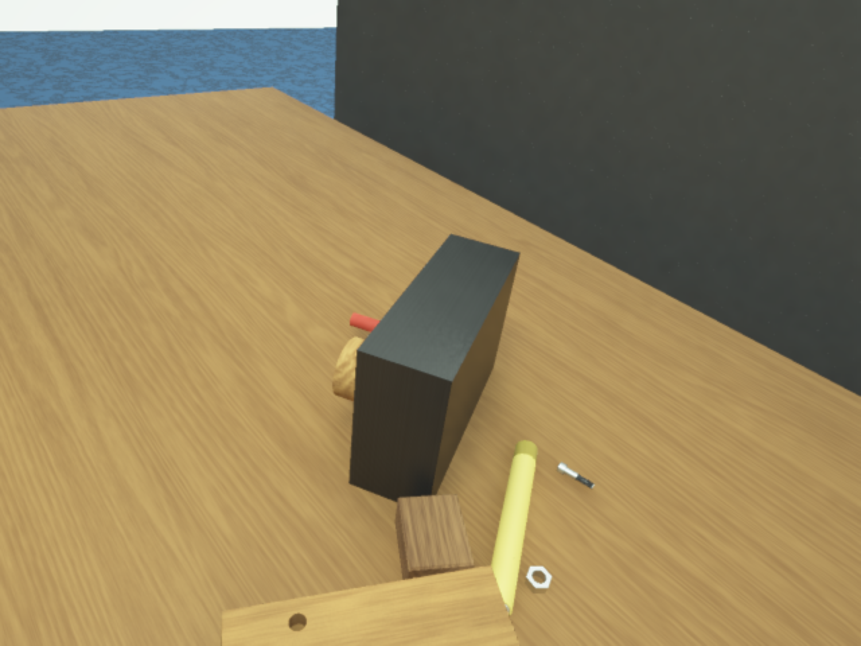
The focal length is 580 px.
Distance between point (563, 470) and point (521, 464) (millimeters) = 35 mm
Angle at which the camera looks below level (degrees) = 35 deg
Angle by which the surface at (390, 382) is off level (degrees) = 90 deg
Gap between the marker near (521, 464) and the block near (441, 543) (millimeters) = 10 mm
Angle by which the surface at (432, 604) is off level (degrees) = 0 deg
